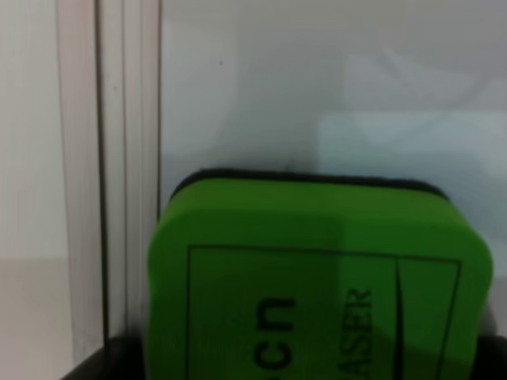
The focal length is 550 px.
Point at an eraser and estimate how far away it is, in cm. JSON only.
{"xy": [317, 300], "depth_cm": 9.8}
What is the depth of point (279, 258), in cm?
9.5
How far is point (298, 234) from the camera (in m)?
0.094
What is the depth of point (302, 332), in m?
0.100
